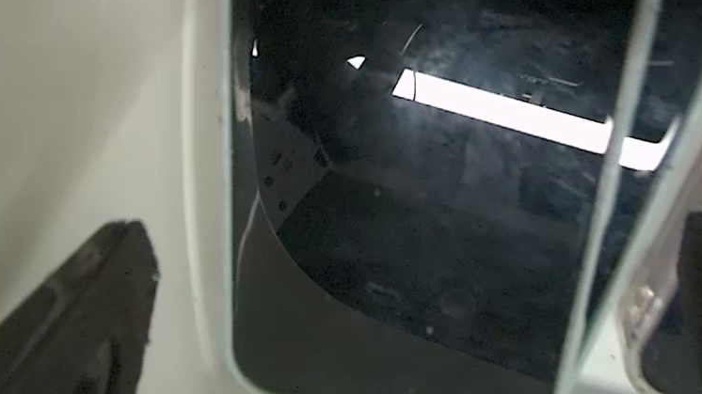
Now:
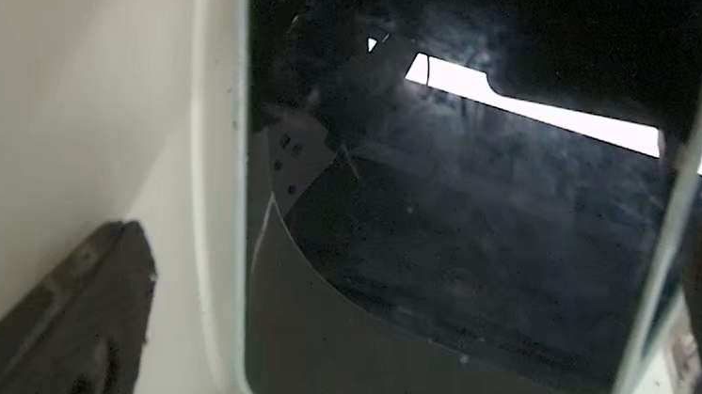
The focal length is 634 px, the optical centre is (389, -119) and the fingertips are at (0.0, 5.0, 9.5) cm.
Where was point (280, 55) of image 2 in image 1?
[259, 57]
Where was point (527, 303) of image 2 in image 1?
[482, 275]
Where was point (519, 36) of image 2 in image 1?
[465, 34]
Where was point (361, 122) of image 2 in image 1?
[333, 114]
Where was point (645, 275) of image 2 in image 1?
[582, 245]
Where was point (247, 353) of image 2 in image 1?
[235, 336]
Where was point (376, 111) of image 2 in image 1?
[344, 101]
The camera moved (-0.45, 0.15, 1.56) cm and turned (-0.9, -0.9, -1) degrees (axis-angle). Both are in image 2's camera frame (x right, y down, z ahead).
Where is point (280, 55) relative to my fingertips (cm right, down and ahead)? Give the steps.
In image 1: (259, 57)
Lens distortion: small, but non-square pixels can throw off triangulation
Depth ≈ 10.2 cm
Right of the camera ≈ -1.7 cm
Down from the camera ≈ 2.6 cm
From the fingertips = (right, down, depth) - fingertips = (-1.7, 2.6, 10.2) - (0.0, 5.0, 9.5) = (-1.7, -2.4, 0.7) cm
If I closed now, would that point be between the fingertips? no
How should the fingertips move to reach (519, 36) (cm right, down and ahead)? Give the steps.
In image 1: (465, 34)
Lens distortion: small
Without the rotation = (465, 34) rotated by (0.9, 0.9, 1) degrees = (472, 25)
Disparity in x = 472 - 519 = -47 px
Pixels from centre = 472 - 389 = 83 px
Depth = (focal length * move right - pixels from centre * move ahead) / disparity = (634 * (-0.45) - 83 * 1.56) / (-47) = (-285.3 - 129.48) / (-47) = -414.78 / (-47) = 8.8 cm
Right of the camera ≈ 1.8 cm
Down from the camera ≈ 2.0 cm
From the fingertips = (right, down, depth) - fingertips = (1.8, 2.0, 8.8) - (0.0, 5.0, 9.5) = (1.8, -3.0, -0.7) cm
If I closed now, would that point be between the fingertips? no
